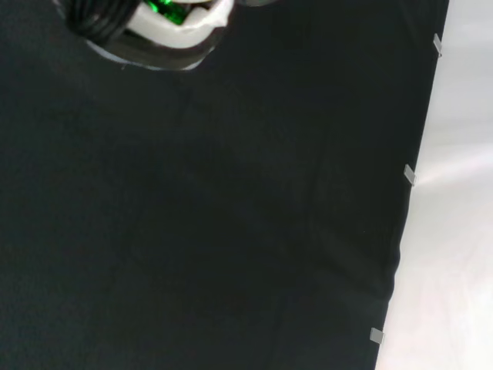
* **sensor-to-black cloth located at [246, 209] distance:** 45.9 centimeters
